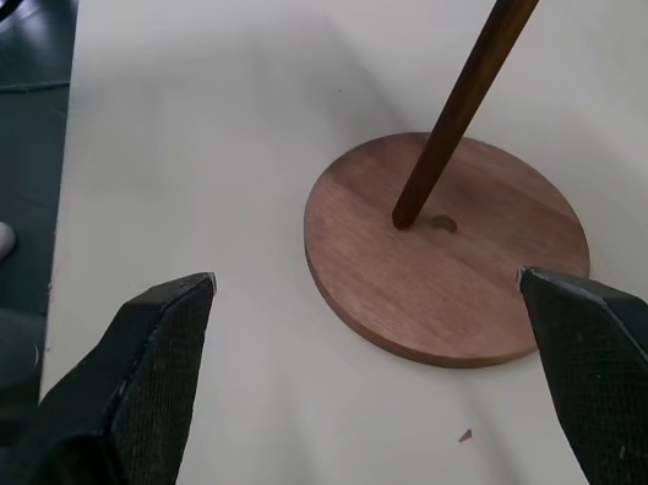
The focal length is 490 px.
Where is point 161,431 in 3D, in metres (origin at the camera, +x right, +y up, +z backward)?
(-0.024, -0.028, -0.071)

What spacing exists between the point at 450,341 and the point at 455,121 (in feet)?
0.29

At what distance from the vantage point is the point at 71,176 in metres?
0.27

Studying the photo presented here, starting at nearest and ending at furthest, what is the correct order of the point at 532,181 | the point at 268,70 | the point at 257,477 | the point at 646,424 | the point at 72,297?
the point at 646,424 < the point at 257,477 < the point at 72,297 < the point at 532,181 < the point at 268,70

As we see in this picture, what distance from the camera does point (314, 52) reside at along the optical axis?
347mm

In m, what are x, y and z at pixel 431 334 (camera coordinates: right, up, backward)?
(0.045, -0.039, -0.204)

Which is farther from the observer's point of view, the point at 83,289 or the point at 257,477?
the point at 83,289

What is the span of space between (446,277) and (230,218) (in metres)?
0.11

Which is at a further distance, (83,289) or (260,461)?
(83,289)

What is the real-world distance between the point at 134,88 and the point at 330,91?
0.13 m

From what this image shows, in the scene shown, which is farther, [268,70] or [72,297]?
[268,70]

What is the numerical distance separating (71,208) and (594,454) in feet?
0.83

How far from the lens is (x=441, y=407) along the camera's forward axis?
0.639 feet

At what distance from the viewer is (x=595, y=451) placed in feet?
0.25

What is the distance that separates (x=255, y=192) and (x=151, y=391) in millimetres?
200

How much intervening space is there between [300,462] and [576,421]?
0.12 m

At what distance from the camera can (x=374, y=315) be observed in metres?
0.21

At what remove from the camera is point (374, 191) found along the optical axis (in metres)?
0.25

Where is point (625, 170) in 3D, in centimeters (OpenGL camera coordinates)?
(17.8, 4.2, -28.5)

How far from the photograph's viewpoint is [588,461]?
0.253 feet

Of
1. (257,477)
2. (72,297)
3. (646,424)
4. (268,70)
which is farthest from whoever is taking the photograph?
(268,70)

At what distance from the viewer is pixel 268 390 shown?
197 millimetres

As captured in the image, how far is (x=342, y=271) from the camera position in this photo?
0.726 feet
